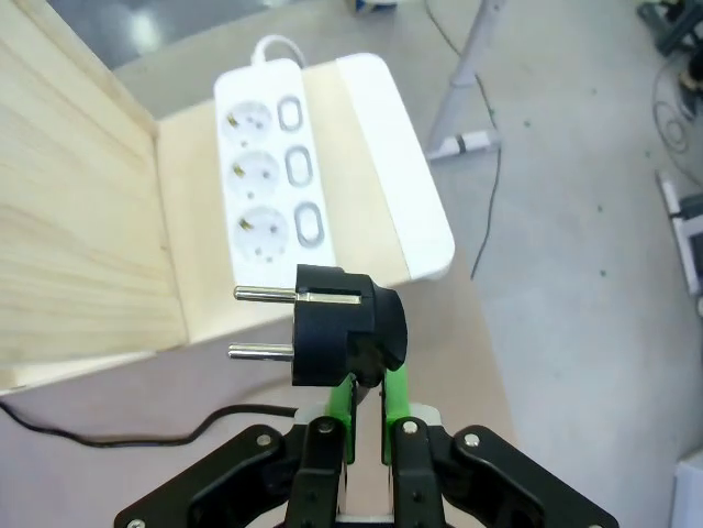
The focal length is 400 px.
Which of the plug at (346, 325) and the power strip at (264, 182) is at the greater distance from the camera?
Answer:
the power strip
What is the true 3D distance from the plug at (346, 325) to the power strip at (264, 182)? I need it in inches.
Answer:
7.1 inches
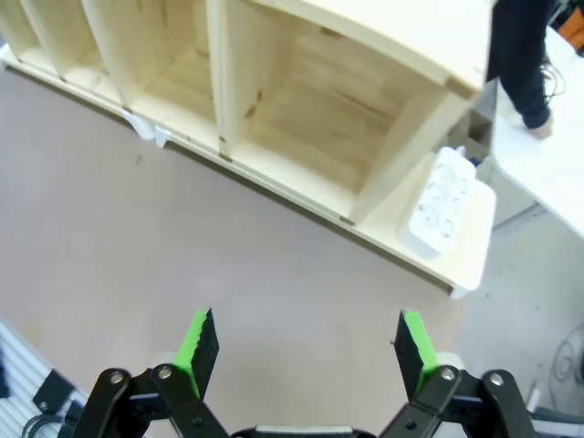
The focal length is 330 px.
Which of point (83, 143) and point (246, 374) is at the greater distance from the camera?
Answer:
point (83, 143)
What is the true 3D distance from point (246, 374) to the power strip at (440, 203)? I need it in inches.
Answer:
14.3 inches
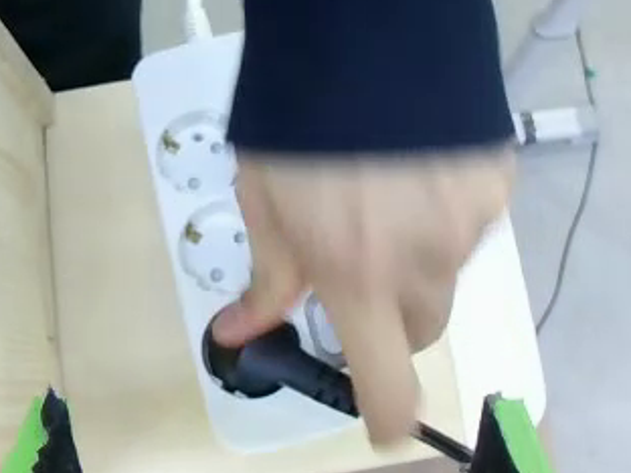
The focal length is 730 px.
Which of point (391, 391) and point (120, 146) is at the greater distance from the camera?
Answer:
point (120, 146)
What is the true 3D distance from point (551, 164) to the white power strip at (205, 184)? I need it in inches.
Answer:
46.6 inches
